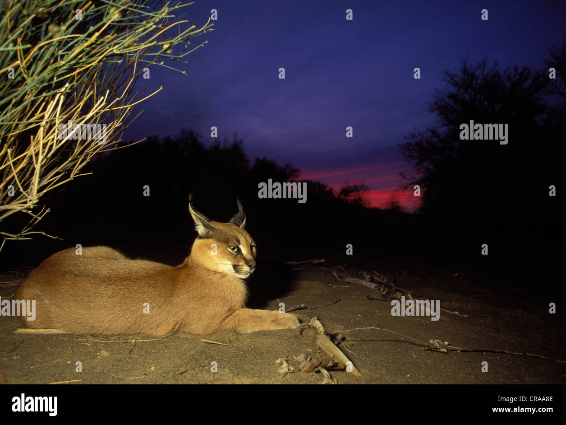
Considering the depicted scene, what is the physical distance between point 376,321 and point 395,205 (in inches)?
983

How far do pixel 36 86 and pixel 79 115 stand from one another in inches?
54.6

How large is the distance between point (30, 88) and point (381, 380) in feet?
14.5

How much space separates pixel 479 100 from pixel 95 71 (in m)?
18.9

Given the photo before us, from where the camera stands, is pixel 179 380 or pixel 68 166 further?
pixel 68 166

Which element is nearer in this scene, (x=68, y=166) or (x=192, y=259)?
(x=68, y=166)

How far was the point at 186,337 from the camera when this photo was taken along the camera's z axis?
3.72 m

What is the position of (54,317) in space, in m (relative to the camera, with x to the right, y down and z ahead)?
(-2.75, 1.26, 3.45)

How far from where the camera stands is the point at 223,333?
12.8 ft

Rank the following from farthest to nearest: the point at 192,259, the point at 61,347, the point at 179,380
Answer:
the point at 192,259 → the point at 61,347 → the point at 179,380

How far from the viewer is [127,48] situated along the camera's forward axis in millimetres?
3332

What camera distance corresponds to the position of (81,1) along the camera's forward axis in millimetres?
2915

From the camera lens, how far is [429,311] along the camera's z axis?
16.2ft

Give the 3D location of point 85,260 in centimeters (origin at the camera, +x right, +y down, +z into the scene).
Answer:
(-273, 66, 398)

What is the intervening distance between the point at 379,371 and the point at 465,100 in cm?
1828

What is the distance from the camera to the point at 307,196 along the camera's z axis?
73.8ft

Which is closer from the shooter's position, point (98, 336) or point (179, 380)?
point (179, 380)

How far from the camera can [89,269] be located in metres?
3.73

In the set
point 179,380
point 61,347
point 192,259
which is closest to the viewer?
point 179,380

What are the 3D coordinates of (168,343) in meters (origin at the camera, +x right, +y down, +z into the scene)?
(-1.40, 1.60, 3.51)

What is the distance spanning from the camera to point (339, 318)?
4.50m

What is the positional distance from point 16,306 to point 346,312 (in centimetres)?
457

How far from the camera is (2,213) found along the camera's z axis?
442cm
